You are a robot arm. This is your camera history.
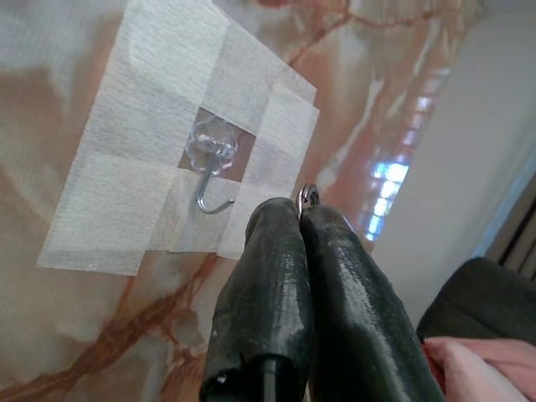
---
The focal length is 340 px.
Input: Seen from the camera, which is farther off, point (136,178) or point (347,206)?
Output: point (347,206)
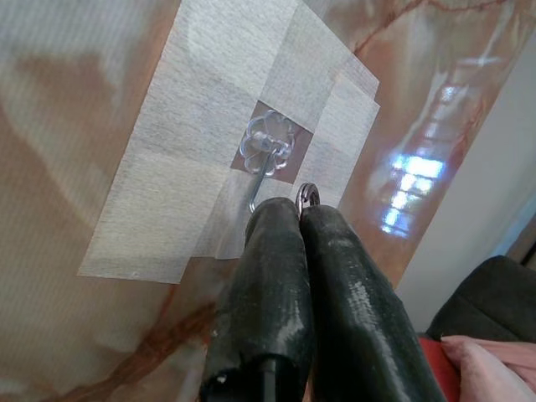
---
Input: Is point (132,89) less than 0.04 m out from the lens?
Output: no
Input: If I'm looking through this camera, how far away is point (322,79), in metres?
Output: around 0.129 m
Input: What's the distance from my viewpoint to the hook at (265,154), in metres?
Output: around 0.124 m
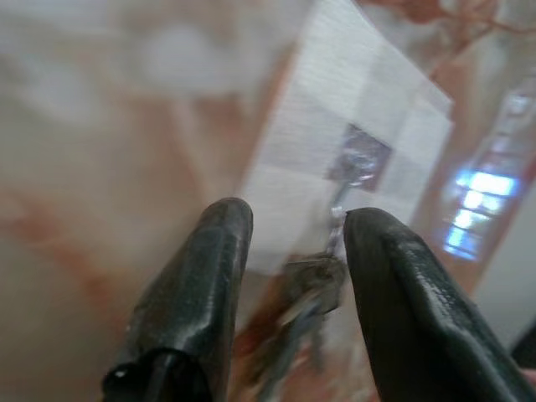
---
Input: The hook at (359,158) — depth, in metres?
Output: around 0.145 m
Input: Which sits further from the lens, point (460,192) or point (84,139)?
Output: point (460,192)
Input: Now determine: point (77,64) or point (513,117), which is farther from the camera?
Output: point (513,117)
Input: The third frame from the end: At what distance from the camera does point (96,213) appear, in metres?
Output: around 0.114 m
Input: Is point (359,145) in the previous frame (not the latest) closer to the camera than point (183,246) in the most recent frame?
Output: no
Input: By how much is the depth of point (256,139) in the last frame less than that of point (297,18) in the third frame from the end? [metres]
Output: 0.031 m
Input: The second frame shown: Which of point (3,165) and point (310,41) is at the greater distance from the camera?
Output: point (310,41)
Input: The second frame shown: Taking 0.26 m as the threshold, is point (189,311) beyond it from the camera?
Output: no
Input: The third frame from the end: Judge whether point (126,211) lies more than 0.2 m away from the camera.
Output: no
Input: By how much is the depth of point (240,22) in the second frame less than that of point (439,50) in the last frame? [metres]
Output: 0.053 m
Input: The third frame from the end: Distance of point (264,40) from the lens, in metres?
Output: around 0.139 m
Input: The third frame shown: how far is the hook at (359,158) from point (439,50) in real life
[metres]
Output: around 0.063 m
